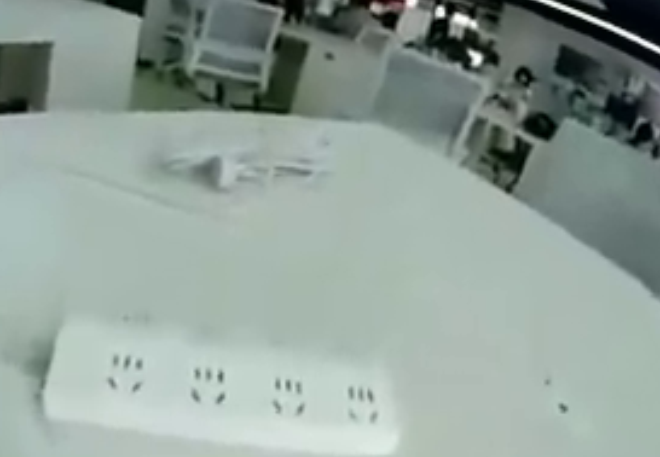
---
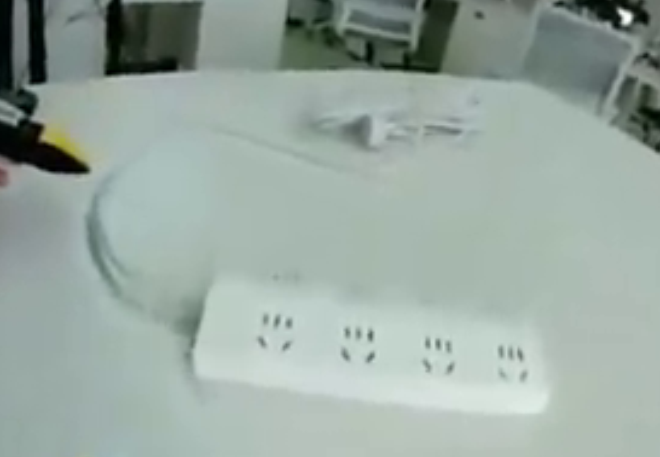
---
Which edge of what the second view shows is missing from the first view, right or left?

Left

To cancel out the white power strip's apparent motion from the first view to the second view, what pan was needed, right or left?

Right

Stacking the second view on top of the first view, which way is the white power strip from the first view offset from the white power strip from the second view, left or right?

Left

